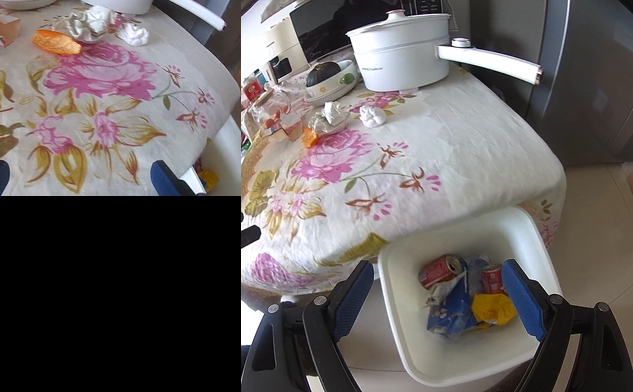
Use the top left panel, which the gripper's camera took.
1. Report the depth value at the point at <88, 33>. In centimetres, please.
about 24.6 cm
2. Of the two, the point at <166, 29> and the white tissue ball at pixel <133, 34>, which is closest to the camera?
the white tissue ball at pixel <133, 34>
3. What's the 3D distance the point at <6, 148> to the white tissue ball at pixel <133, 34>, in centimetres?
about 26.5 cm
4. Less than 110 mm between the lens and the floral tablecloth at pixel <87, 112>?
no
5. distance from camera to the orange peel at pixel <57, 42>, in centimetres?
about 23.2 cm
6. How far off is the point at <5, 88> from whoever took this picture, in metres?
about 0.180 m
